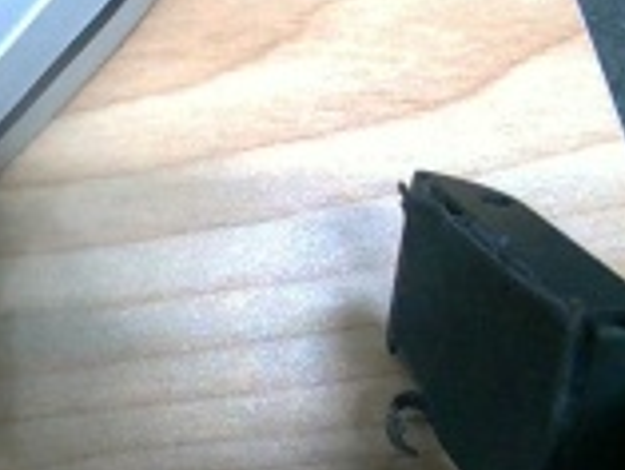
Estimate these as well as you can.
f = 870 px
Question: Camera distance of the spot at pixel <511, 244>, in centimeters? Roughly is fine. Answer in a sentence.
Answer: The spot at pixel <511, 244> sits 8 cm from the camera.

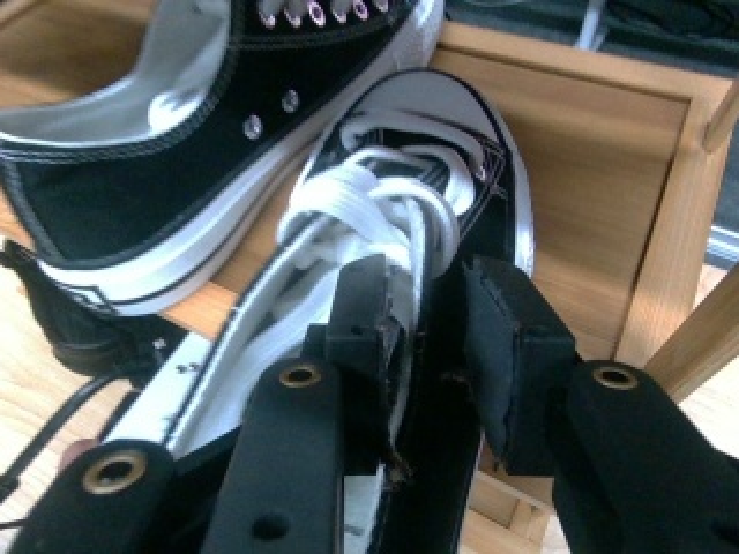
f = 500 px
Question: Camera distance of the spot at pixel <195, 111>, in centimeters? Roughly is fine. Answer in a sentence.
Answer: The spot at pixel <195, 111> sits 17 cm from the camera.

